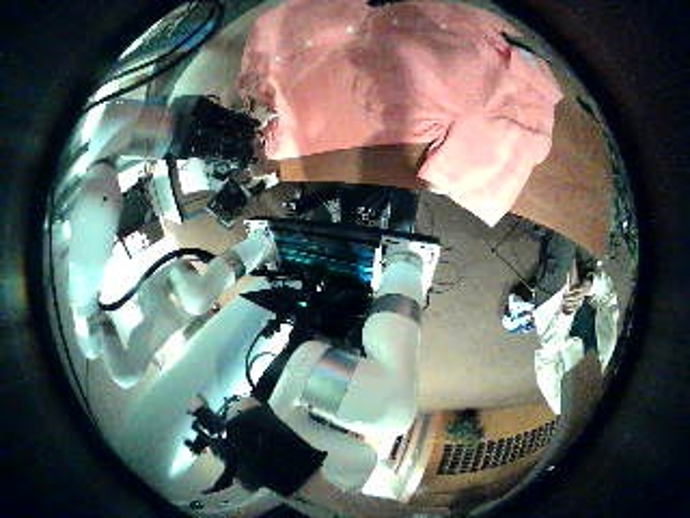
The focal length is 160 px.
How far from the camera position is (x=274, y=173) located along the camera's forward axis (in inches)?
12.65

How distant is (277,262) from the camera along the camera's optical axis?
0.552 meters

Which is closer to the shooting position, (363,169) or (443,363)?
(363,169)

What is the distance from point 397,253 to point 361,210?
13.8 centimetres

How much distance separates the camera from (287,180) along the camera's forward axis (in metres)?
0.318

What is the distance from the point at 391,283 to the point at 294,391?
0.229 m

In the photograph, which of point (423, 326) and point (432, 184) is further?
point (423, 326)

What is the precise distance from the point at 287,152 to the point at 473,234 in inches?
41.80

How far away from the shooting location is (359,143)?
0.751 ft

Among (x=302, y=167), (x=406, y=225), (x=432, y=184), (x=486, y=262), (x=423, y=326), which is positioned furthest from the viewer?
(x=423, y=326)

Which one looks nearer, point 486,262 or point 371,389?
point 371,389

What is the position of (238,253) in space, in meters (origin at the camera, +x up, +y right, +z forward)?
(0.003, -0.292, 0.425)

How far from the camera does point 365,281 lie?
0.439 metres

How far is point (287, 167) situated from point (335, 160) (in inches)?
4.28

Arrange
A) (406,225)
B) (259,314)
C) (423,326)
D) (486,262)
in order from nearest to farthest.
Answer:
(259,314) < (406,225) < (486,262) < (423,326)

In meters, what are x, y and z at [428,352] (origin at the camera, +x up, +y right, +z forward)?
(-1.113, 1.006, 1.520)

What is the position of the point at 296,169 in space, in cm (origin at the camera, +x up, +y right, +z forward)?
(17.1, -8.6, 29.8)

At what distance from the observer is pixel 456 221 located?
2.721ft

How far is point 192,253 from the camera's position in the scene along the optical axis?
0.390m

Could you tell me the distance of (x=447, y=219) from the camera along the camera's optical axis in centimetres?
85.0

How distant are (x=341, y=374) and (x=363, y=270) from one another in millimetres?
289

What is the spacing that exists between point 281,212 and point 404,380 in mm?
1460

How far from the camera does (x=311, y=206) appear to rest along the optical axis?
0.540m
